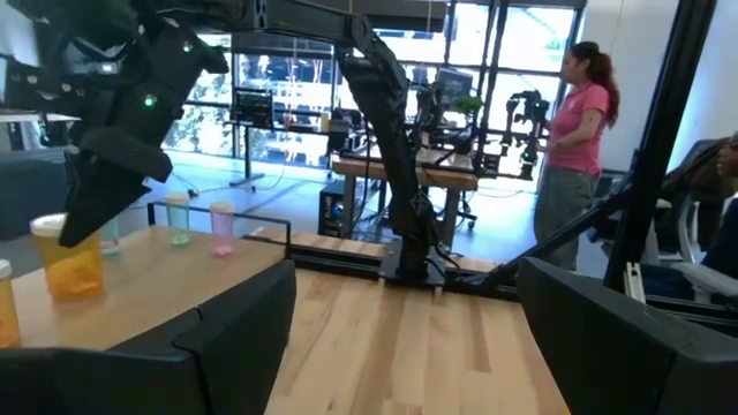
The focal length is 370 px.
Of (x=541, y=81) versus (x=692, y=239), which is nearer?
(x=692, y=239)

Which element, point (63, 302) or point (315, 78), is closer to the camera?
point (63, 302)

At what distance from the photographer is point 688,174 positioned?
73.35 inches

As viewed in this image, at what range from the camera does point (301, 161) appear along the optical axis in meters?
4.518

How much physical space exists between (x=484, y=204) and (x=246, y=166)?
2766 millimetres

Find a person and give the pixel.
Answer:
(577, 128)

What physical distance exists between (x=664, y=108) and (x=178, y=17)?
67.7cm

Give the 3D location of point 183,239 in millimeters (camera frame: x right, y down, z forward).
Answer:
(-236, 35, 464)

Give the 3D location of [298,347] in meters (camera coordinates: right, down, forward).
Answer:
(-0.104, 0.189, 0.517)

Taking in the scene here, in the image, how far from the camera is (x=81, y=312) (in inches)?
12.03

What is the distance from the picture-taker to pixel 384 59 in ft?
1.654

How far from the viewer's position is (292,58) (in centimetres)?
415.9

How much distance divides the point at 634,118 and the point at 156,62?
4.352 metres

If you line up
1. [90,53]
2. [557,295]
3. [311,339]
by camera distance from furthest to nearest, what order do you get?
[311,339] → [90,53] → [557,295]

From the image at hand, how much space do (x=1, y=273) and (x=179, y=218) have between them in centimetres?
21.1

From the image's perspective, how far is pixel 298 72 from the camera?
13.700ft

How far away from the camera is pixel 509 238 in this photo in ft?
11.052

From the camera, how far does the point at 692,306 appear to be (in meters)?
0.690
